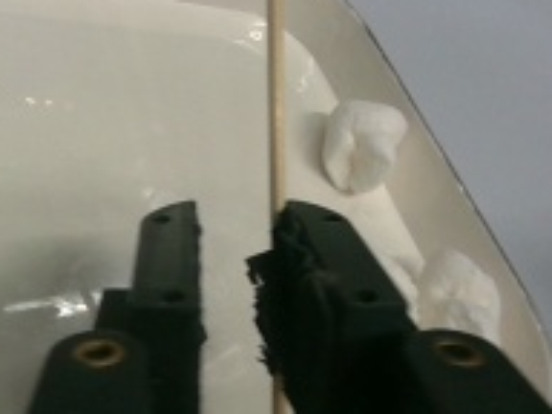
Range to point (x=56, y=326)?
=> 11.1 centimetres.
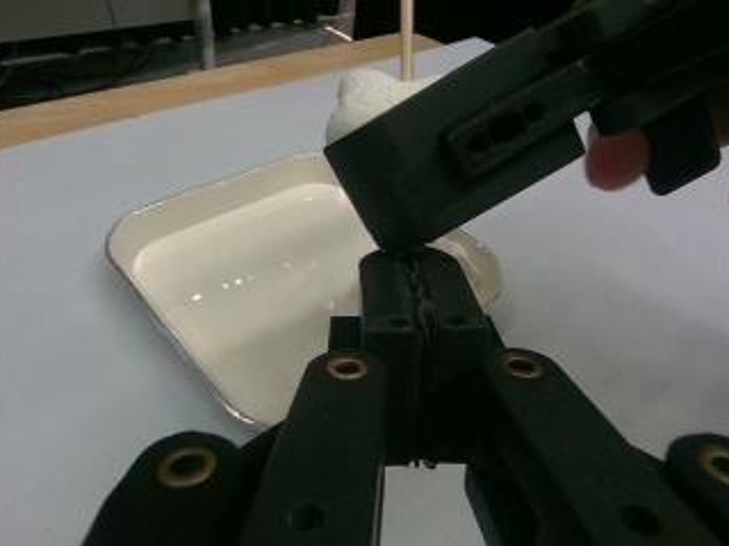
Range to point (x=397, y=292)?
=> 8.6 centimetres.
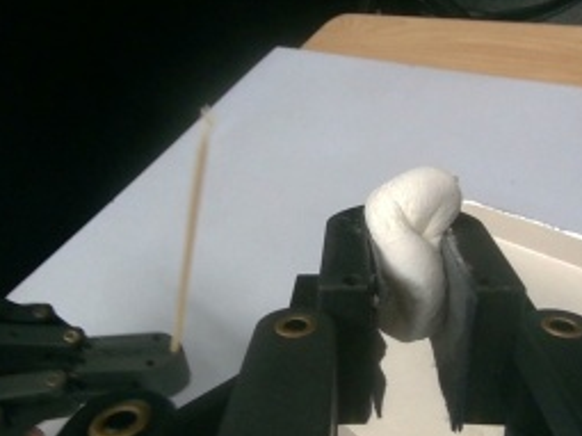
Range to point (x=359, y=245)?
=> 9.1 centimetres.
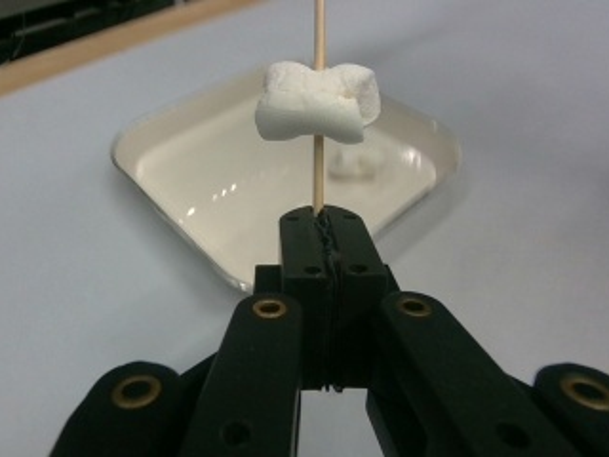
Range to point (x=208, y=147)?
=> 25.0 centimetres.
